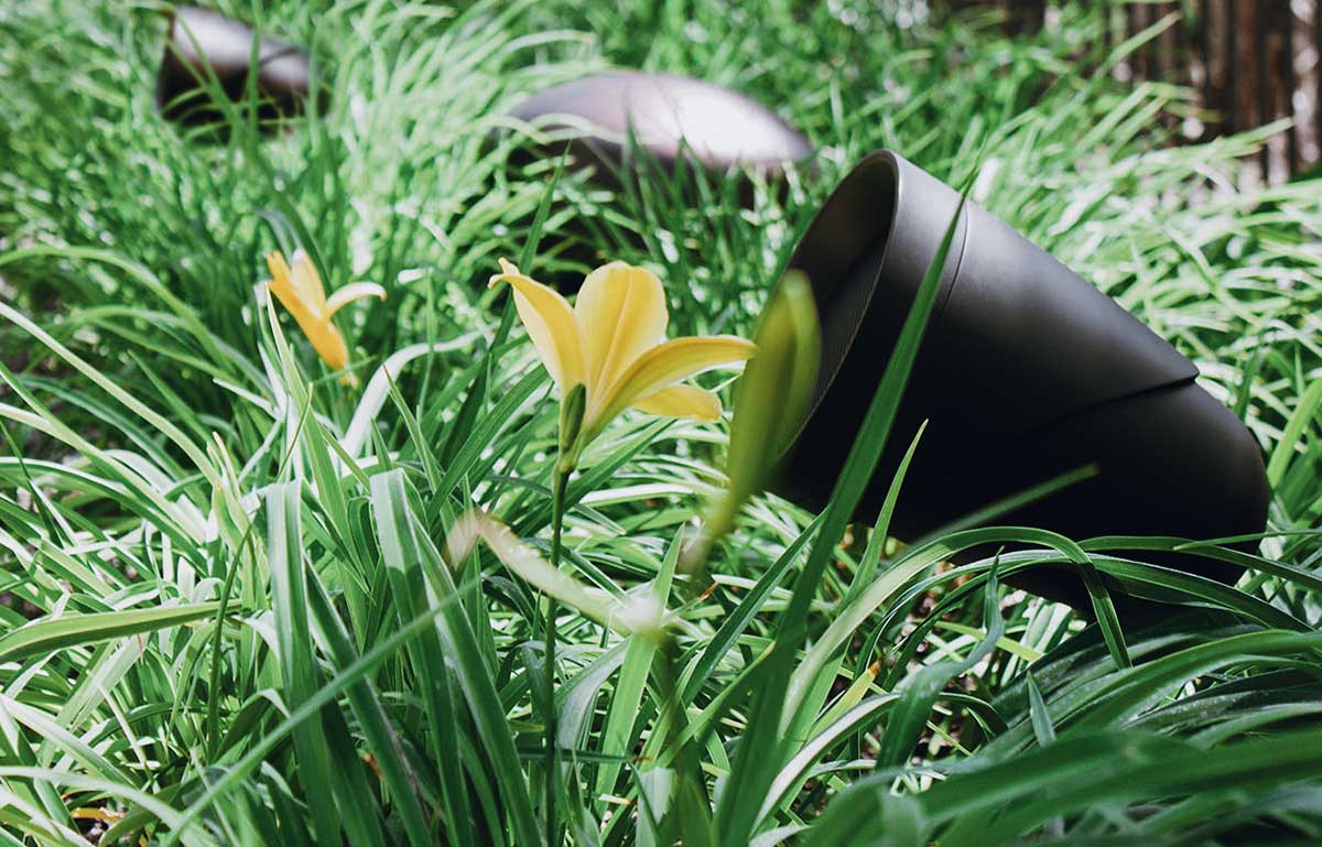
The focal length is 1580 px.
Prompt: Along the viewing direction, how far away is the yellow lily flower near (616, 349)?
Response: About 49.5 cm

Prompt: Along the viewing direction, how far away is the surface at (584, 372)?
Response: About 49.7 cm

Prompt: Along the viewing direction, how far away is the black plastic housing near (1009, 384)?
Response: About 67.8 cm

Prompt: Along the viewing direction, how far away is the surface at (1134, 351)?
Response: About 70.6 cm

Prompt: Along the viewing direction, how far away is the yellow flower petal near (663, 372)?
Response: About 48.8 cm

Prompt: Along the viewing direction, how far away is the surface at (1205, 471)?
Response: About 71.7 cm

